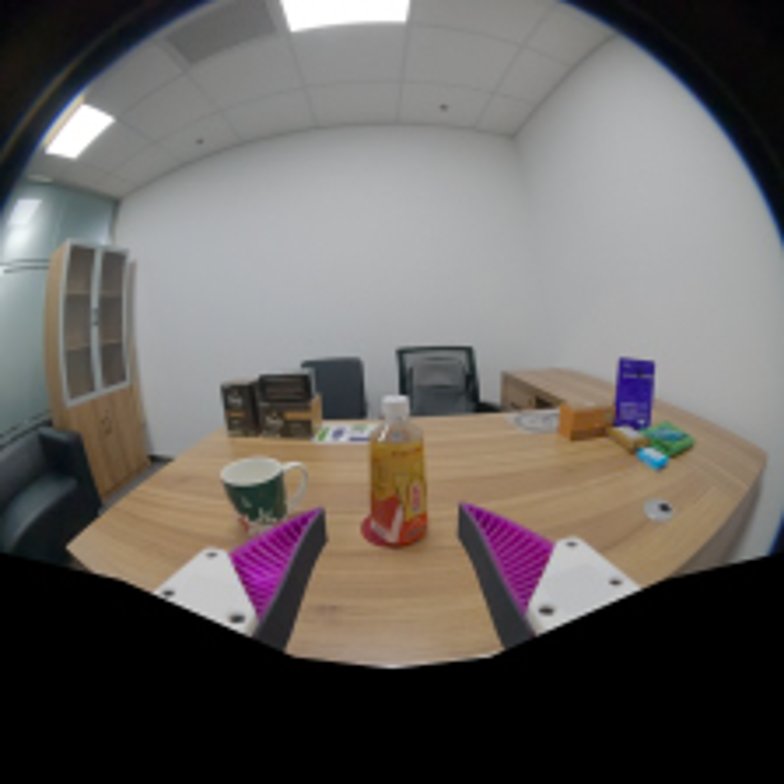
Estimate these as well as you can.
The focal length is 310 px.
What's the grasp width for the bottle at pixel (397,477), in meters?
I'd say 0.055 meters.
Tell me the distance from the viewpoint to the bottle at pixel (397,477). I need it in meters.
Approximately 0.330 meters.
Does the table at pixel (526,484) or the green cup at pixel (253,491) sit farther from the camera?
The table is deeper.
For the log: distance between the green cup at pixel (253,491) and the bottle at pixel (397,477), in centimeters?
That's roughly 17.7 centimeters.
